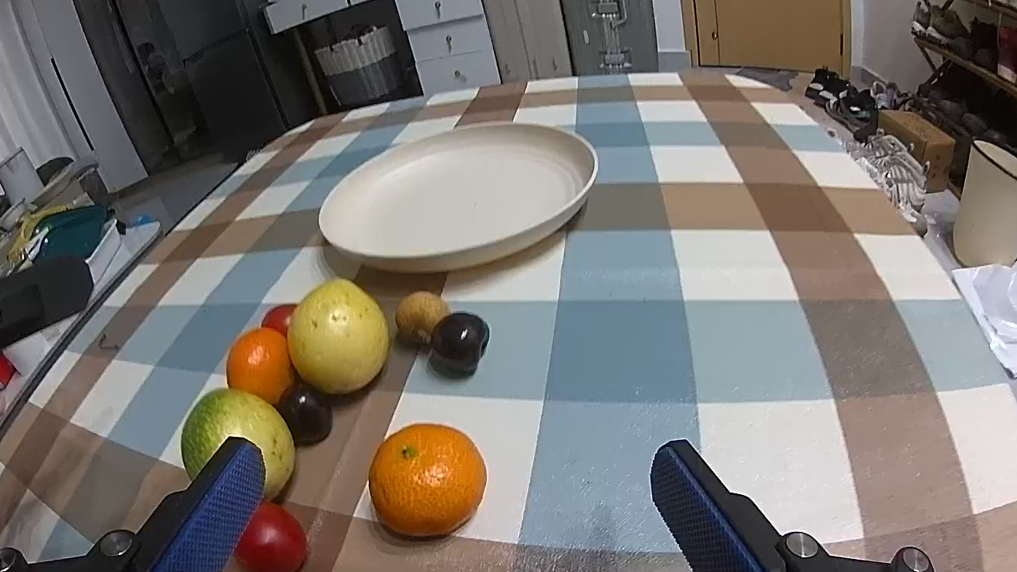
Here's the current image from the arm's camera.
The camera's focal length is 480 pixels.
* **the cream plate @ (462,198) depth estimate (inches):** 13.5
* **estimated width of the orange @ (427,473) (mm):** 40
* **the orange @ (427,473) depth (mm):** 148
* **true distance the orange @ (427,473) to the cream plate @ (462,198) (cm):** 23.9
